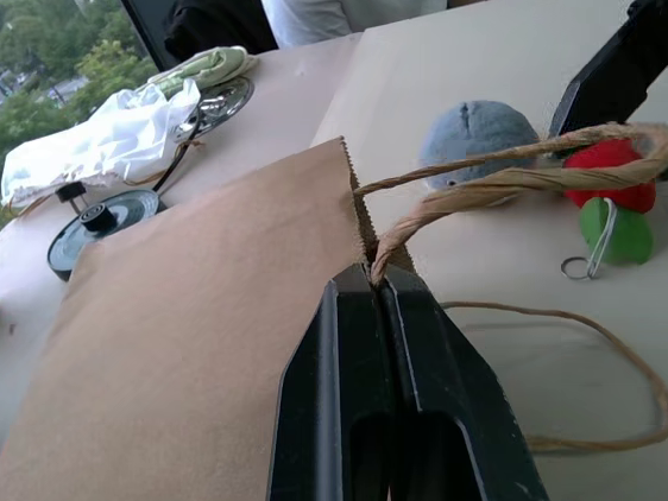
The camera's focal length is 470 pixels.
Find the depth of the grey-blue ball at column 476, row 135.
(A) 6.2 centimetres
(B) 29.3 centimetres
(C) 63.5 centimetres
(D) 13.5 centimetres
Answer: (B)
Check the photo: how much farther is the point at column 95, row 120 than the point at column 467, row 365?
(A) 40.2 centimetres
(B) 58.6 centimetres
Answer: (B)
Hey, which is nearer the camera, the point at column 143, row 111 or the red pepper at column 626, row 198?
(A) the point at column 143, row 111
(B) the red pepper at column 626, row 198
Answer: (B)
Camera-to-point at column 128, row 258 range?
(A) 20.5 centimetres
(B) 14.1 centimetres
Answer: (A)
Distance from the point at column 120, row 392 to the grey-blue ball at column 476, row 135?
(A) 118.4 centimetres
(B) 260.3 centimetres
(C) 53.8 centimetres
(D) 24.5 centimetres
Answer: (D)
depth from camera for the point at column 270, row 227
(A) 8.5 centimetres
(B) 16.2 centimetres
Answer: (B)
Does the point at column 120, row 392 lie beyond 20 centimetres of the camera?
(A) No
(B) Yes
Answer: (A)
